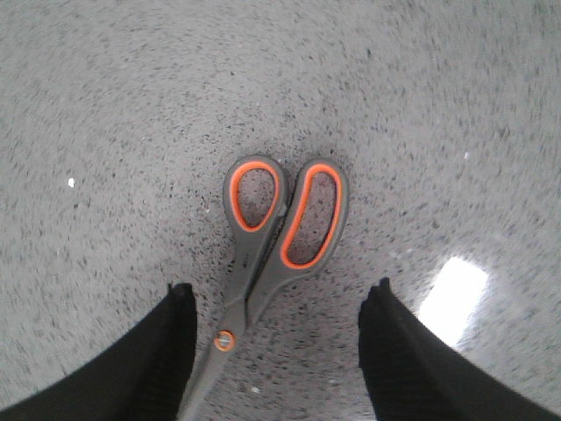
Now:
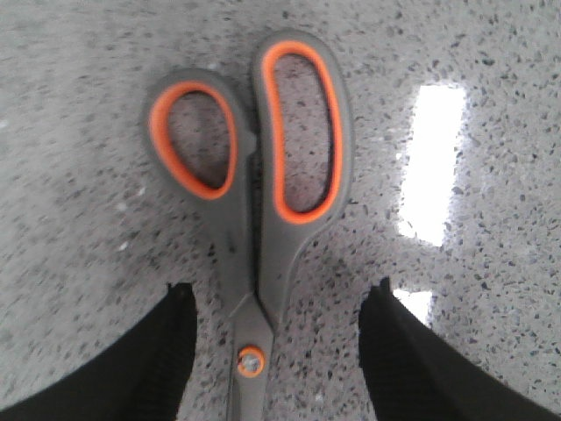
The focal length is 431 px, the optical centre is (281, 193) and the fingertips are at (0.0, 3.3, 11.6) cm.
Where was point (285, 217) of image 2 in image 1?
[283, 260]
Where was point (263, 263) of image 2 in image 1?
[258, 283]
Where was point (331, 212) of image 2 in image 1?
[310, 270]
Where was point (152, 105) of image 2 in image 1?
[237, 166]
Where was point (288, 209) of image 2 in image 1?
[287, 257]
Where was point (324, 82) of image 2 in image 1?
[337, 195]
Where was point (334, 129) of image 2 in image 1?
[331, 224]
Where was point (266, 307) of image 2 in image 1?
[249, 310]
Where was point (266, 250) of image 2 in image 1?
[263, 276]
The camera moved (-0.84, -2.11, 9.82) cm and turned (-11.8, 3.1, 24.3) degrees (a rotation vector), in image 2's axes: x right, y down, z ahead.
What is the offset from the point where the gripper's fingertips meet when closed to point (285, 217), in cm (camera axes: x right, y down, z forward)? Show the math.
Match in image 1: (283, 260)
Lens distortion: small
Without the rotation = (283, 260) rotated by (11.8, -3.1, -24.3) degrees = (269, 171)
Parallax in y = 171 - 217 = -46 px
Pixels from centre = 171 - 193 = -22 px
Depth = (focal length · move down - pixels from centre · move ahead) / parallax = (431 · (-2.11) - (-22) · 9.82) / (-46) = (-909.41 - (-216.04)) / (-46) = -693.37 / (-46) = 15.1 cm
Right of the camera = (x - centre x) · depth / focal length = (285 - 281) · 15.1 / 431 = 0.1 cm
Down from the camera = (y - centre y) · depth / focal length = (217 - 193) · 15.1 / 431 = 0.8 cm
From the fingertips = (right, down, depth) - fingertips = (0.1, 0.8, 15.1) - (0.0, 3.3, 11.6) = (0.1, -2.5, 3.5) cm
Would closing now pinch that exact spot? no
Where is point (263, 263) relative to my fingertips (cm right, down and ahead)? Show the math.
Match in image 1: (258, 283)
Lens distortion: small
Without the rotation = (258, 283) rotated by (11.8, -3.1, -24.3) degrees = (256, 202)
Parallax in y = 202 - 263 = -61 px
Pixels from centre = 202 - 193 = 9 px
Depth = (focal length · move down - pixels from centre · move ahead) / parallax = (431 · (-2.11) - 9 · 9.82) / (-61) = (-909.41 - 88.38) / (-61) = -997.79 / (-61) = 16.4 cm
Right of the camera = (x - centre x) · depth / focal length = (263 - 281) · 16.4 / 431 = -0.7 cm
Down from the camera = (y - centre y) · depth / focal length = (263 - 193) · 16.4 / 431 = 2.7 cm
From the fingertips = (right, down, depth) - fingertips = (-0.7, 2.7, 16.4) - (0.0, 3.3, 11.6) = (-0.7, -0.6, 4.8) cm
Would closing now pinch that exact spot? no
